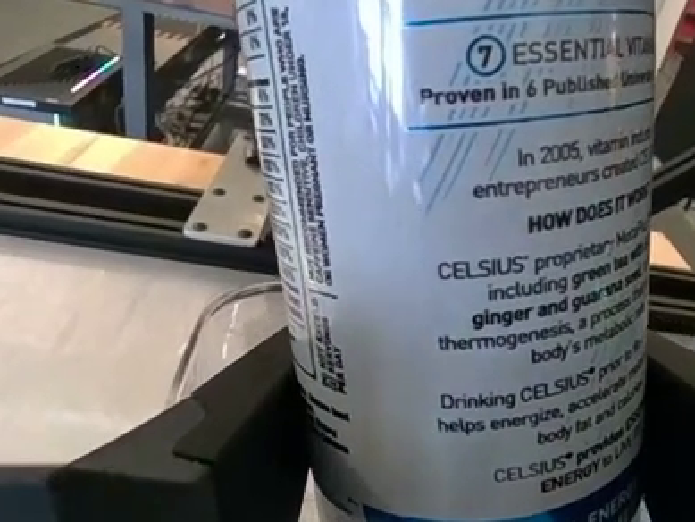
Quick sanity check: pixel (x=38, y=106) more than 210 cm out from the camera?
No
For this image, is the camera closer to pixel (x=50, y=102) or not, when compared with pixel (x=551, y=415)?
No
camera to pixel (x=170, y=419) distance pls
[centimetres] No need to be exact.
Approximately 7 cm.
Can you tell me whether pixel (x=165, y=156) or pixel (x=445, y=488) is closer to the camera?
Pixel (x=445, y=488) sits closer.
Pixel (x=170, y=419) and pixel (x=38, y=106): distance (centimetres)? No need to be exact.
Somewhere around 157 cm.
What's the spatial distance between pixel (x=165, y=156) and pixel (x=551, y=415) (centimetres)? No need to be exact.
Roughly 53 cm in a straight line.
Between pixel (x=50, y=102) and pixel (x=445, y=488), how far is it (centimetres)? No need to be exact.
I get 160 cm.
